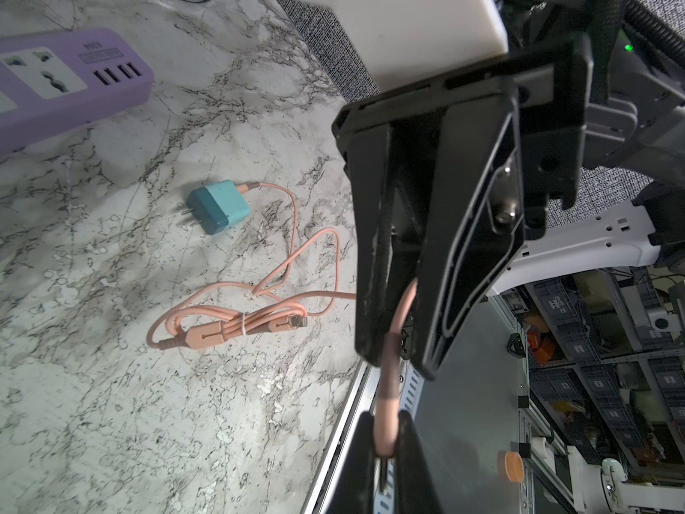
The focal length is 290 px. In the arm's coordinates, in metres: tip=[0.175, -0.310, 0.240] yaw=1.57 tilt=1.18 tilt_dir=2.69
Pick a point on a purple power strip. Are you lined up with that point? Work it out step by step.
Purple power strip: at (40, 84)
Spot straight below the gripper: (172, 431)
Gap right in the image ≈ -0.156 m
Gap up in the image ≈ 0.208 m
Image right, in the arm's axes = (cos(yaw), sin(yaw)) = (cos(1.57), sin(1.57)) = (0.001, 1.000)
Image up, in the arm's axes = (-sin(yaw), cos(yaw)) = (-1.000, 0.001)
Move = gap right * image right + gap up * image up = -0.156 * (0.001, 1.000) + 0.208 * (-1.000, 0.001) = (-0.208, -0.156) m
Target = tip + move = (0.175, -0.310) + (-0.208, -0.156) = (-0.033, -0.466) m
Length of the move = sqrt((-0.208)^2 + (-0.156)^2) = 0.260 m
Lined up (within 0.02 m)? 0.260 >= 0.02, so no
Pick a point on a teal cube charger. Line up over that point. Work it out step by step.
Teal cube charger: at (218, 206)
Spot straight below the gripper: (172, 431)
Gap right in the image ≈ -0.023 m (measured in the arm's xy plane; from this camera angle, the point appears right of the landing spot)
Gap up in the image ≈ 0.183 m
Image right, in the arm's axes = (cos(yaw), sin(yaw)) = (cos(1.57), sin(1.57)) = (0.001, 1.000)
Image up, in the arm's axes = (-sin(yaw), cos(yaw)) = (-1.000, 0.001)
Move = gap right * image right + gap up * image up = -0.023 * (0.001, 1.000) + 0.183 * (-1.000, 0.001) = (-0.183, -0.023) m
Target = tip + move = (0.175, -0.310) + (-0.183, -0.023) = (-0.008, -0.333) m
Length of the move = sqrt((-0.183)^2 + (-0.023)^2) = 0.184 m
Lined up to begin with (within 0.02 m)? 0.184 >= 0.02, so no
